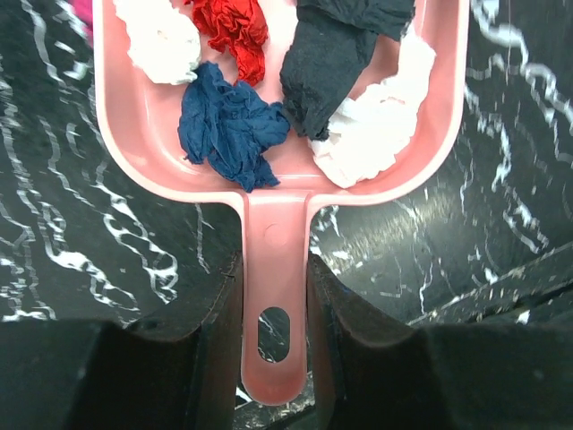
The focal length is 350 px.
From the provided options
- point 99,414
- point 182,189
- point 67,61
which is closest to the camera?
point 99,414

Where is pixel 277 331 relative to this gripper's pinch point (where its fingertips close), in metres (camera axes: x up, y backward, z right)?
(-0.075, -0.141, 0.000)

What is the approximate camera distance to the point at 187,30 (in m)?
0.147

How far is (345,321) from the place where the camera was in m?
0.076

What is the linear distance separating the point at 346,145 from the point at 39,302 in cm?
28.6

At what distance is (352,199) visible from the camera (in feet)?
0.442

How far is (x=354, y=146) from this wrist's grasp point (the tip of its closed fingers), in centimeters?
6.1

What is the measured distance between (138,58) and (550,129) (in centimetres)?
30.2

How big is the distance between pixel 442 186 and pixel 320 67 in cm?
18.3

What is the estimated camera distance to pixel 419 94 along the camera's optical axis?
143 millimetres

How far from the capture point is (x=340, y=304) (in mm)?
89

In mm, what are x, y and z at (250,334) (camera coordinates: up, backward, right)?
(-47, -141, -12)

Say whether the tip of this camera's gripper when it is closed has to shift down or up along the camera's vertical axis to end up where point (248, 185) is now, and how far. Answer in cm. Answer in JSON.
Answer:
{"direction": "up", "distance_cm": 3.2}

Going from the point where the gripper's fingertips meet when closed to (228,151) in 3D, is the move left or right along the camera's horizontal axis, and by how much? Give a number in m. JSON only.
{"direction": "left", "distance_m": 0.020}

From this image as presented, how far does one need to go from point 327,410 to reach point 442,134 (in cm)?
10.7

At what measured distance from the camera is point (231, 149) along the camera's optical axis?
0.147 metres

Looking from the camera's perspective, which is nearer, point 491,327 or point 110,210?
point 491,327

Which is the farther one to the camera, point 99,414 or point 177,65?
point 177,65

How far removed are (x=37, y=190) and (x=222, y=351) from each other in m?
0.282

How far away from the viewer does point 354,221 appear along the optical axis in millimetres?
282

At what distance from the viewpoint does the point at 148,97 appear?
159 millimetres

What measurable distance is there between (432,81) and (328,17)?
1.95 inches

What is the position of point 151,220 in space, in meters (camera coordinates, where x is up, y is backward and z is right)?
(-0.002, -0.284, -0.104)

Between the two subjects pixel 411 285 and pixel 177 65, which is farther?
pixel 411 285

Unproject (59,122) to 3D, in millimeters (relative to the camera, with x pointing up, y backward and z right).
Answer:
(77, -279, -177)

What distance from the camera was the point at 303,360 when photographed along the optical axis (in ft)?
0.445

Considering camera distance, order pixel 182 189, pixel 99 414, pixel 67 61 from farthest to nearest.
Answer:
pixel 67 61 → pixel 182 189 → pixel 99 414
